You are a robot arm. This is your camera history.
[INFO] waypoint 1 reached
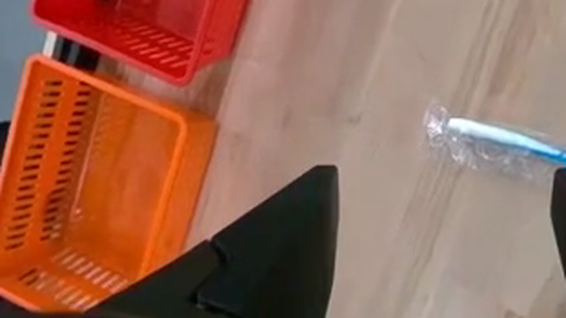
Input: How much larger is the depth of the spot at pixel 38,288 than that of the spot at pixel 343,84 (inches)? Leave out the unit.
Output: 2.4
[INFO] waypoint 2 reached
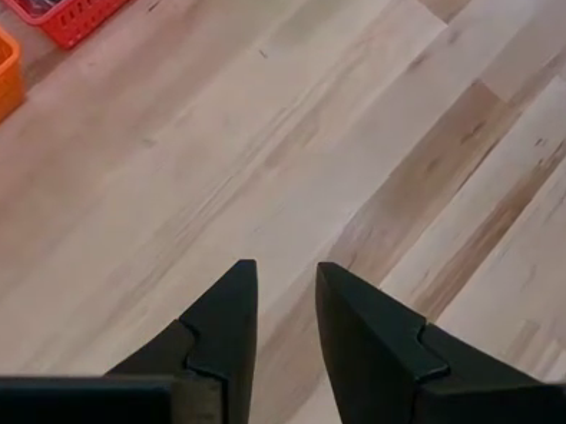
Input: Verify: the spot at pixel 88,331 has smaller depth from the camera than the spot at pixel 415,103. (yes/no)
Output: yes
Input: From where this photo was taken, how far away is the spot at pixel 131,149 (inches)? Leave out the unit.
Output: 12.1
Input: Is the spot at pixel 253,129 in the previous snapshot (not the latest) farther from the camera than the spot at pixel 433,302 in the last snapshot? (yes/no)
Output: yes
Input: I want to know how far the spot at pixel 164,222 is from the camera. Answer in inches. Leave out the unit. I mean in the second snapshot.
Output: 11.9
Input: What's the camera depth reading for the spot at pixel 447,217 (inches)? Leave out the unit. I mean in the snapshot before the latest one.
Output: 13.1
